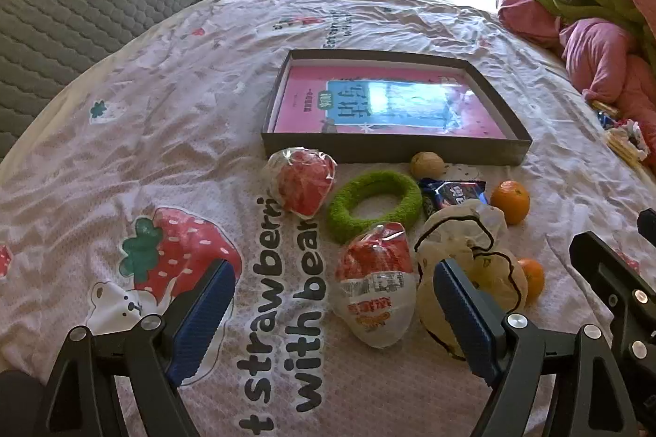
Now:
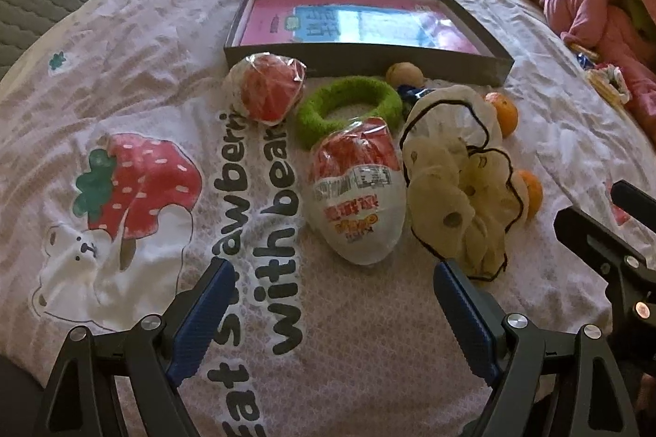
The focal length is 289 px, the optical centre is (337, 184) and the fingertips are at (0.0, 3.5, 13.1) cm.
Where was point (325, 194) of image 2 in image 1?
[348, 293]
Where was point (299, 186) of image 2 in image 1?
[326, 274]
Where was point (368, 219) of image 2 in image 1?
[382, 316]
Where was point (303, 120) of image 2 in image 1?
[333, 216]
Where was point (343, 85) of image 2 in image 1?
[371, 179]
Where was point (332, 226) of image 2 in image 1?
[353, 318]
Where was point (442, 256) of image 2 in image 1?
[444, 343]
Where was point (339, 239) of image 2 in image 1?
[358, 327]
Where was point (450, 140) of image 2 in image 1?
[459, 244]
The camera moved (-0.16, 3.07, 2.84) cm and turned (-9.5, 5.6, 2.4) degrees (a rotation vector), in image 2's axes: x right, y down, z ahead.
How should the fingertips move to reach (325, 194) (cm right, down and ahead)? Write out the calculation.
In image 1: (348, 293)
Lens distortion: too large to triangulate
Depth: about 13.9 cm
Right of the camera = (x - centre x) * depth / focal length = (325 - 337) * 13.9 / 289 = -0.6 cm
Down from the camera = (y - centre y) * depth / focal length = (194 - 184) * 13.9 / 289 = 0.5 cm
Offset = (right, down, depth) - fingertips = (-0.6, 0.5, 13.9) - (0.0, 3.5, 13.1) = (-0.6, -3.0, 0.8) cm
Between the fingers? no
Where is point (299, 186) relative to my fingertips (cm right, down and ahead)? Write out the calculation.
In image 1: (326, 274)
Lens distortion: too large to triangulate
Depth: about 18.1 cm
Right of the camera = (x - centre x) * depth / focal length = (299 - 337) * 18.1 / 289 = -2.4 cm
Down from the camera = (y - centre y) * depth / focal length = (186 - 184) * 18.1 / 289 = 0.1 cm
Offset = (right, down, depth) - fingertips = (-2.4, 0.1, 18.1) - (0.0, 3.5, 13.1) = (-2.4, -3.4, 5.0) cm
Between the fingers? no
